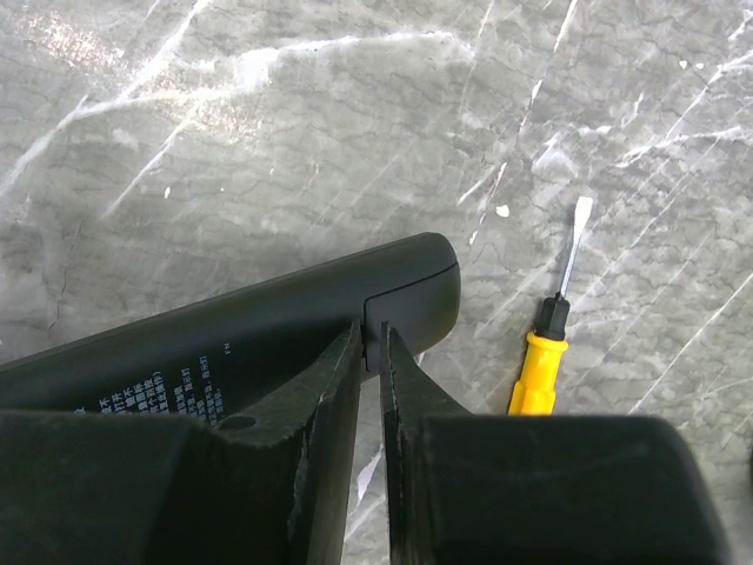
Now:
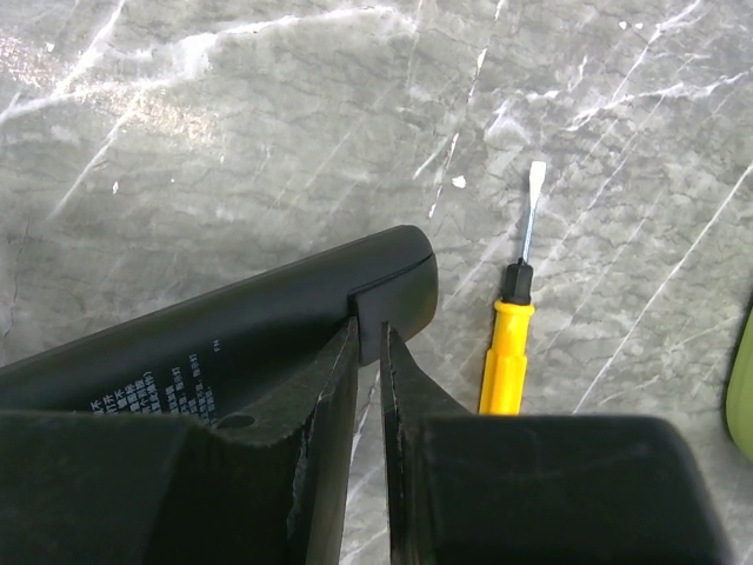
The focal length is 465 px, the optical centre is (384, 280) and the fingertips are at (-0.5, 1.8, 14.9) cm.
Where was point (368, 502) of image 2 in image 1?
[382, 522]
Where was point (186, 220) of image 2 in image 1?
[231, 229]
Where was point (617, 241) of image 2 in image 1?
[657, 282]
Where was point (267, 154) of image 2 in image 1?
[316, 170]
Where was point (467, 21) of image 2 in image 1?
[526, 51]
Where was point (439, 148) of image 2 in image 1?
[486, 176]
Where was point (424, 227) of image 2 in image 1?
[462, 251]
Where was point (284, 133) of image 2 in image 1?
[334, 150]
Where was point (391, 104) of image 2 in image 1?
[442, 128]
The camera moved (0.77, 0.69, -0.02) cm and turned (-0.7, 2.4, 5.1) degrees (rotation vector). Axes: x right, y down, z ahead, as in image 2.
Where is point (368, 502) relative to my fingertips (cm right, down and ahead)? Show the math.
Match in image 1: (382, 522)
Lens distortion: small
Corrected for the turn = (382, 522) rotated by (0.7, -2.4, -5.1) degrees = (384, 515)
Shift in x = 384 - 368 = 16 px
Pixels from centre = 384 - 384 = 0 px
Depth = (focal length * move right - pixels from centre * move ahead) / shift = (465 * 0.77 - 0 * (-0.02)) / 16 = (358.05 - 0) / 16 = 358.05 / 16 = 22.4 cm
Right of the camera = (x - centre x) * depth / focal length = (368 - 384) * 22.4 / 465 = -0.8 cm
Down from the camera = (y - centre y) * depth / focal length = (502 - 280) * 22.4 / 465 = 10.7 cm
Offset = (right, down, depth) - fingertips = (-0.8, 10.7, 22.4) - (-0.5, 1.8, 14.9) = (-0.3, 8.9, 7.5) cm
Is that point where the fingertips would close? no
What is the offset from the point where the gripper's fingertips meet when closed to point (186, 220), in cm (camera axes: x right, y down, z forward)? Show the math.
Match in image 1: (231, 229)
Lens distortion: small
Corrected for the turn = (231, 229) rotated by (0.7, -2.4, -5.1) degrees = (205, 237)
Shift in x = 205 - 186 = 19 px
Pixels from centre = 205 - 384 = -179 px
Depth = (focal length * move right - pixels from centre * move ahead) / shift = (465 * 0.77 - (-179) * (-0.02)) / 19 = (358.05 - 3.58) / 19 = 354.47 / 19 = 18.7 cm
Right of the camera = (x - centre x) * depth / focal length = (186 - 384) * 18.7 / 465 = -8.0 cm
Down from the camera = (y - centre y) * depth / focal length = (220 - 280) * 18.7 / 465 = -2.4 cm
Offset = (right, down, depth) - fingertips = (-8.0, -2.4, 18.7) - (-0.5, 1.8, 14.9) = (-7.5, -4.2, 3.8) cm
Is that point where the fingertips would close? no
